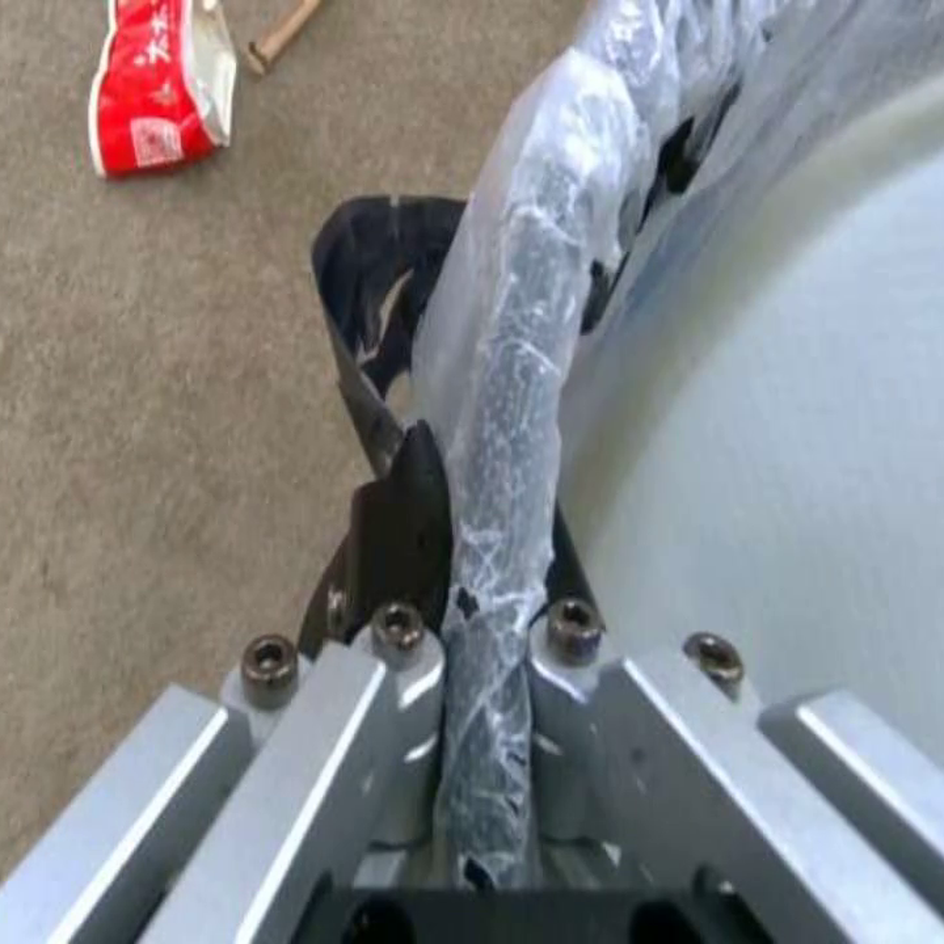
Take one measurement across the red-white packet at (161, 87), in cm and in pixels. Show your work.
Real span ≈ 10.8 cm
Endpoints: (92, 87), (232, 87)
Span in pixels = 232 - 92 = 140 px
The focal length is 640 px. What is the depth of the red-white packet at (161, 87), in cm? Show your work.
Distance from the camera = focal length · real span / span in pixels = 640 · 10.8 / 140 = 49.4 cm
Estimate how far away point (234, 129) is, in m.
0.536
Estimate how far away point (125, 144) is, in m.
0.482
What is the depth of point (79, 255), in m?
0.474
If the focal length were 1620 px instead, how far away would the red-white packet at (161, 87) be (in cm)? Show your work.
Distance from the camera = focal length · real span / span in pixels = 1620 · 10.8 / 140 = 125.0 cm
